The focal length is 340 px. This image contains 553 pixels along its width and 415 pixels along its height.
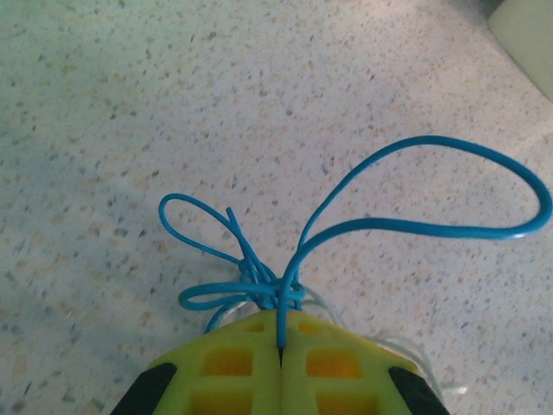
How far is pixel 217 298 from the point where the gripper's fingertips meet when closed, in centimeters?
4.1

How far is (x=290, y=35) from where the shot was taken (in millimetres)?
206

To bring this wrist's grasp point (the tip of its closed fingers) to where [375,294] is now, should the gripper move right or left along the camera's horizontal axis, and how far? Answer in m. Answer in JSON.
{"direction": "right", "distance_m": 0.043}

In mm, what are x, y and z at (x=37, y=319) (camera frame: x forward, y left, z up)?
(106, 76, -36)

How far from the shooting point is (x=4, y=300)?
0.105m

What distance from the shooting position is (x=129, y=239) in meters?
0.125

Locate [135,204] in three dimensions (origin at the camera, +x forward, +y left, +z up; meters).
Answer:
(0.132, 0.055, 0.001)

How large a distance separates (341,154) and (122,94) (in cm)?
11.0

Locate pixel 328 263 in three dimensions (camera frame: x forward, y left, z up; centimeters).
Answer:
(14.9, -2.3, -2.5)

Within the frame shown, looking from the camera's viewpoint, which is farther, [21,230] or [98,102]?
[98,102]

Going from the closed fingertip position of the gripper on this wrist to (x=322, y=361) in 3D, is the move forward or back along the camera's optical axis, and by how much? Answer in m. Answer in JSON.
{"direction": "back", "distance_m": 0.022}

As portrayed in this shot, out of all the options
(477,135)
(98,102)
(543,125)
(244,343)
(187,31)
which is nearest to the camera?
(244,343)

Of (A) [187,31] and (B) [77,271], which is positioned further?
(A) [187,31]

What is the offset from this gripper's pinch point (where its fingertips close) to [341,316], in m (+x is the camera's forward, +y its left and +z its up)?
(0.047, -0.026, -0.012)

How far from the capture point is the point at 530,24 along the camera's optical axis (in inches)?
10.78

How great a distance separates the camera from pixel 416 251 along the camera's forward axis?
0.168 meters

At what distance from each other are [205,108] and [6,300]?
0.108 meters

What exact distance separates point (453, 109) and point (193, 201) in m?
0.192

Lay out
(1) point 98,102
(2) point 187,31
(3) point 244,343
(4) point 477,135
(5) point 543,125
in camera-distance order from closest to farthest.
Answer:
(3) point 244,343 < (1) point 98,102 < (2) point 187,31 < (4) point 477,135 < (5) point 543,125

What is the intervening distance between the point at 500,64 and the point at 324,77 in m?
0.186

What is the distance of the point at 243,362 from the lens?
0.071 meters

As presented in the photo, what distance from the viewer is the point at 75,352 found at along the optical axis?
106mm

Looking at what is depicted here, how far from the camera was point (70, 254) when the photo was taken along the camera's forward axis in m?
0.117

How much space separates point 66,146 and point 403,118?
181 mm

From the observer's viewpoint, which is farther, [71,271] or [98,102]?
[98,102]

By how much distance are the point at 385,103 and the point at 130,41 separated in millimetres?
148

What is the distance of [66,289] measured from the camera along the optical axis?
0.112m
